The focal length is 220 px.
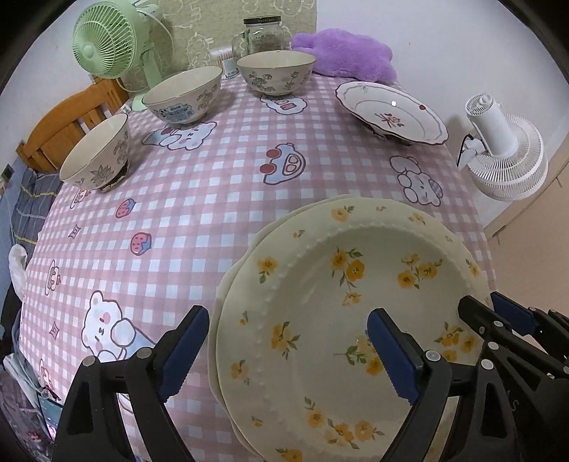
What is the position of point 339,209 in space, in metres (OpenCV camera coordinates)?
(0.037, -0.027, 0.149)

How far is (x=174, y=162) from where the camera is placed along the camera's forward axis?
0.235 metres

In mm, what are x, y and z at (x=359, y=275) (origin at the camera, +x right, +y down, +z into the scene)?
(52, 20, 151)

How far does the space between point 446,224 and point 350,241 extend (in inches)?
5.55

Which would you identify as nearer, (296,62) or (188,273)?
(188,273)

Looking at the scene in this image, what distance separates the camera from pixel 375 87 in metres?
0.274

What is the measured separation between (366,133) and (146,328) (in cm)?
33.7

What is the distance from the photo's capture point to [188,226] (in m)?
0.194

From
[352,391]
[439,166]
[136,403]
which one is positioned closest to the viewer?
[136,403]

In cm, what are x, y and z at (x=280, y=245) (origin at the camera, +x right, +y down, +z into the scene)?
(-0.4, -0.2, 13.8)

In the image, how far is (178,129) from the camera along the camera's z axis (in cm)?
27.2

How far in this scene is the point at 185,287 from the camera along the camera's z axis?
0.555ft

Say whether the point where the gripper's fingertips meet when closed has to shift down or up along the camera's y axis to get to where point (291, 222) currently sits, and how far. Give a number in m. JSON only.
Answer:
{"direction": "up", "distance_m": 0.052}

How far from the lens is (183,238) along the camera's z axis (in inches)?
7.45

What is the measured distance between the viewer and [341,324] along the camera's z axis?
0.466ft

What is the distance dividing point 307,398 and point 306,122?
30.6 centimetres

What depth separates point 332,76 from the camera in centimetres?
34.2

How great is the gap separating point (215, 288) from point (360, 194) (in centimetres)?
16.2

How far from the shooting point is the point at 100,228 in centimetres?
19.9

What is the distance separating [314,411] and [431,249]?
13.9 centimetres

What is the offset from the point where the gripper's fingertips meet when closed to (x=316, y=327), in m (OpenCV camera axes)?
(0.020, 0.019, 0.010)

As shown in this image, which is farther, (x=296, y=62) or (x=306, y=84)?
(x=306, y=84)

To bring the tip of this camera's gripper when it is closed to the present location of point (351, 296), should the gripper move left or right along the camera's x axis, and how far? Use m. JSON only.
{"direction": "right", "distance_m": 0.046}

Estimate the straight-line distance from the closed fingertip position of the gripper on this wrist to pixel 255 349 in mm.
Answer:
33

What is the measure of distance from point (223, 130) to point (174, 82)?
0.490 ft

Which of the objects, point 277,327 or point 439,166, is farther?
point 439,166

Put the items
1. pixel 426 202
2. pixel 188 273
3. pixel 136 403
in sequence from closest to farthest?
pixel 136 403, pixel 188 273, pixel 426 202
